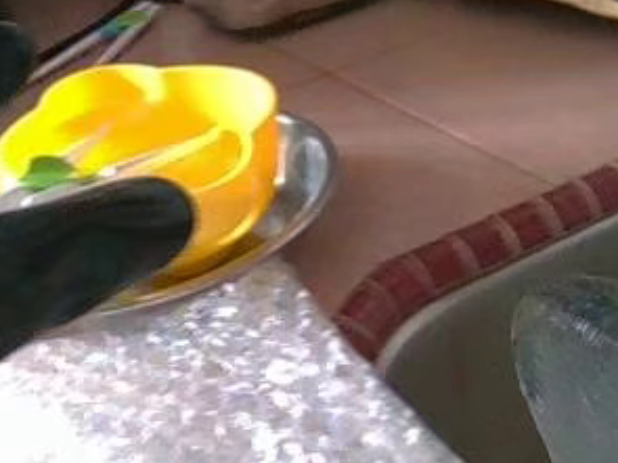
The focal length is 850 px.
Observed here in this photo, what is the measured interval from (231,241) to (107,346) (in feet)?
0.17

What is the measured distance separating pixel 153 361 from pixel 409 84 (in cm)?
25.2

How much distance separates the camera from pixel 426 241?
0.32 m

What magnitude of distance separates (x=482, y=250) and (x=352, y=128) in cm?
11.7

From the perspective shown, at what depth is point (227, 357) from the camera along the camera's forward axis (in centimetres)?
23.2

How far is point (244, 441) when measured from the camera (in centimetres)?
20.7

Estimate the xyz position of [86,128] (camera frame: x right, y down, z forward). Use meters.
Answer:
(-0.097, -0.045, 0.353)

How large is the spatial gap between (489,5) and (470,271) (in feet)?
0.84

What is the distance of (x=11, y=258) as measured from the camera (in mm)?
165

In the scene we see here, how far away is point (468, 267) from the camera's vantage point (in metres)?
0.31

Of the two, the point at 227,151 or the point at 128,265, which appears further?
the point at 227,151

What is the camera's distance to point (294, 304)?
0.815 feet

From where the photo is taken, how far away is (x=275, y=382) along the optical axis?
22.1 cm

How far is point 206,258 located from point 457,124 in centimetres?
17.5

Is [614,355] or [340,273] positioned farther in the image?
[340,273]

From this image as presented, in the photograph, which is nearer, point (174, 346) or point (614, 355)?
point (614, 355)

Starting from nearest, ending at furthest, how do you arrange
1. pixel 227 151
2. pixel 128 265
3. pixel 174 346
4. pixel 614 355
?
pixel 614 355 < pixel 128 265 < pixel 174 346 < pixel 227 151

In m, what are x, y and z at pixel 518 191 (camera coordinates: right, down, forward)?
(0.082, -0.016, 0.341)

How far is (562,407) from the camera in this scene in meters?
0.09

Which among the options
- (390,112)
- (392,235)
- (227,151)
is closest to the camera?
(227,151)

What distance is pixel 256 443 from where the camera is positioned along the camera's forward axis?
205mm

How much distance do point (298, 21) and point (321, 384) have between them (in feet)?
1.21

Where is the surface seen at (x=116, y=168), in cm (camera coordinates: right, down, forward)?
(-7.0, -2.3, 29.4)
